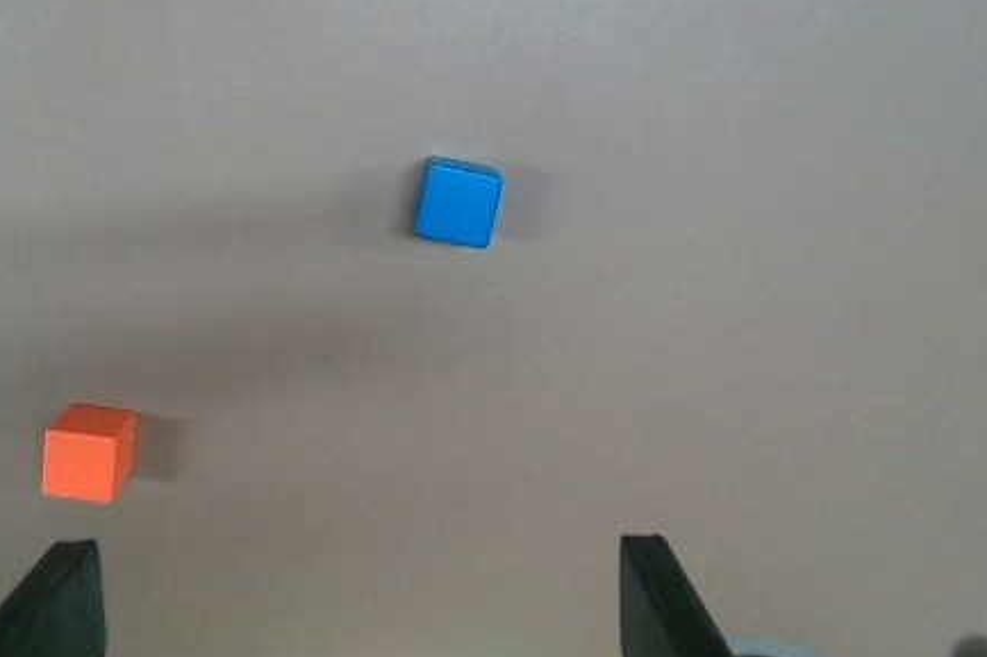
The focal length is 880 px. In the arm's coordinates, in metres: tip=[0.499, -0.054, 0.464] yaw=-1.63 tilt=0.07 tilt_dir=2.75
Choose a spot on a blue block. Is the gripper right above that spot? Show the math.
Blue block: pixel (462, 192)
Spot straight below the gripper: (412, 194)
Offset right in the picture ≈ 0.035 m
Offset up in the picture ≈ 0.008 m
Picture right, in the arm's axes = (cos(yaw), sin(yaw)) = (cos(-1.63), sin(-1.63)) = (-0.059, -0.998)
Picture up, in the arm's axes = (-sin(yaw), cos(yaw)) = (0.998, -0.059)
Move = offset right × picture right + offset up × picture up = 0.035 × (-0.059, -0.998) + 0.008 × (0.998, -0.059) = (0.006, -0.035) m
Goal = tip + move = (0.499, -0.054) + (0.006, -0.035) = (0.505, -0.089) m
Length of the move = √(0.006² + (-0.035)²) = 0.036 m
Lined up (within 0.02 m)? 0.036 ≥ 0.02, so no
